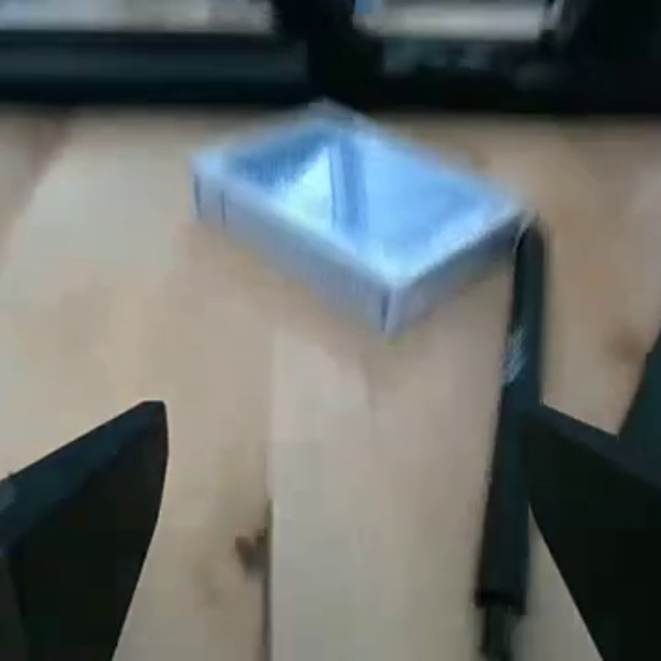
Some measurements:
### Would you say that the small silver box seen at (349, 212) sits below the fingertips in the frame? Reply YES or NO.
NO

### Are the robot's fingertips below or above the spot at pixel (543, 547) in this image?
above

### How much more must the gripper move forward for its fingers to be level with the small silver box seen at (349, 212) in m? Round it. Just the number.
0.09

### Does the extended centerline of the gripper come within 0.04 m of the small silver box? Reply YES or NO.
YES

